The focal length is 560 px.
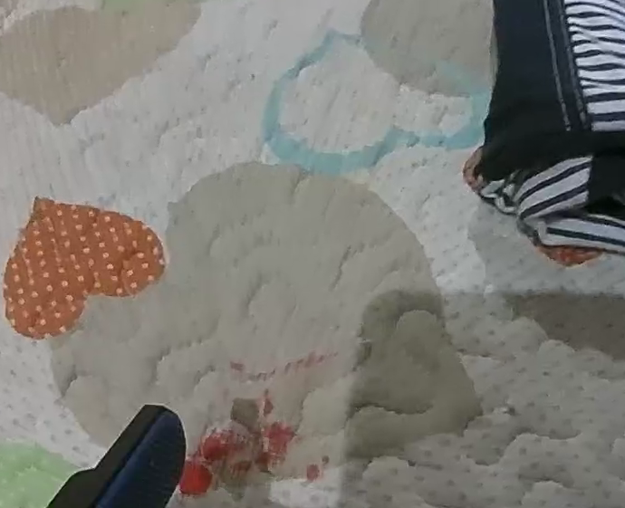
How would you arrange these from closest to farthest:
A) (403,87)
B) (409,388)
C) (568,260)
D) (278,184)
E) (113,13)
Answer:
(409,388) < (568,260) < (278,184) < (403,87) < (113,13)

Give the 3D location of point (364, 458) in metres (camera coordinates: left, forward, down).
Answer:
(-0.013, 0.146, 0.056)

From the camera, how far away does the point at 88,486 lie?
0.086 metres

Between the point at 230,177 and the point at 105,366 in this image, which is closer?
the point at 105,366

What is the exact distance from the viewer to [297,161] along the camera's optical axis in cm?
20.7

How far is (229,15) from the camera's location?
0.269 m

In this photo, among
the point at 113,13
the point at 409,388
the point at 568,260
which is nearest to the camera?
the point at 409,388

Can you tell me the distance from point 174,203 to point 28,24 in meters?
0.186

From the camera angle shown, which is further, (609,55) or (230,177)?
(230,177)

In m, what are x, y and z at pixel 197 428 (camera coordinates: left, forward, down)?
(0.034, 0.152, 0.049)

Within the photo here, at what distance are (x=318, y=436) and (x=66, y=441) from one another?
2.99 inches

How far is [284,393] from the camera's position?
0.514 ft

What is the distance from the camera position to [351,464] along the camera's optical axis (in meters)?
0.145

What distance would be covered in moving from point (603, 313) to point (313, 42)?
0.177 metres

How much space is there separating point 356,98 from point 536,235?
9.5cm

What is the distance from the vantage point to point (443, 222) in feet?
0.620

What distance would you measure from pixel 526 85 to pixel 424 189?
0.053 metres

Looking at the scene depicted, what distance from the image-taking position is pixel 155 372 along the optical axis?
6.33 inches

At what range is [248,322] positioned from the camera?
170mm

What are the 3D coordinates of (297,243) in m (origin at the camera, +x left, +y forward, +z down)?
(0.005, 0.186, -0.004)

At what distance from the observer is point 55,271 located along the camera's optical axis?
0.180 metres

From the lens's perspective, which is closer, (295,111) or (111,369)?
(111,369)

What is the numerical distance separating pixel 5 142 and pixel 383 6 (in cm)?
19.8
